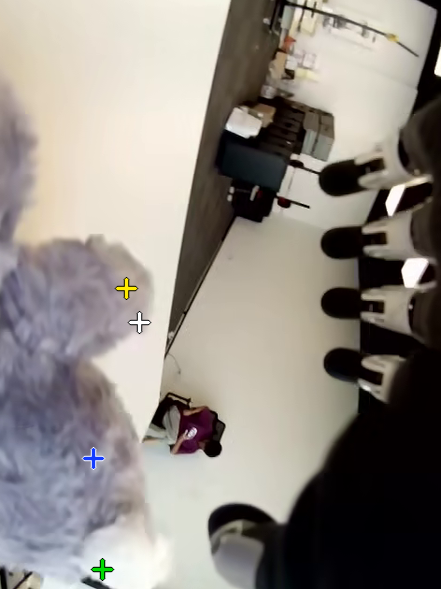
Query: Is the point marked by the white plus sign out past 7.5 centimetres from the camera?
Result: yes
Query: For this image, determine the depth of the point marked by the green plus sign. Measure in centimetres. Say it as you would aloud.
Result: ten centimetres
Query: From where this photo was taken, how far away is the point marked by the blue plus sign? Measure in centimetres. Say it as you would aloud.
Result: eleven centimetres
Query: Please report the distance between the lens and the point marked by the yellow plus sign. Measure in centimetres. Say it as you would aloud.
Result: fourteen centimetres
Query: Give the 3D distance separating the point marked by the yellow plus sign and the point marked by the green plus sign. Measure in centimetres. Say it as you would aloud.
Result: ten centimetres
